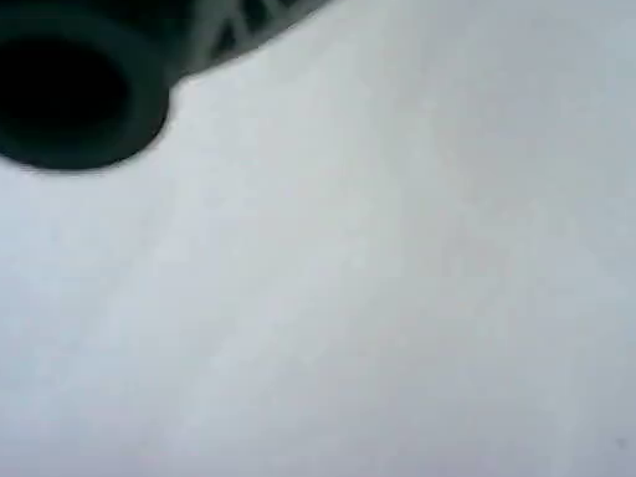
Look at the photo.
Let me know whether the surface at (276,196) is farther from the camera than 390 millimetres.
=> Nope.
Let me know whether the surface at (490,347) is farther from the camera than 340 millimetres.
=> Nope.
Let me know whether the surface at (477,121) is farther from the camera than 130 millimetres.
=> Yep.
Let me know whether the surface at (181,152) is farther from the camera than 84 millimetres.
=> Yep.
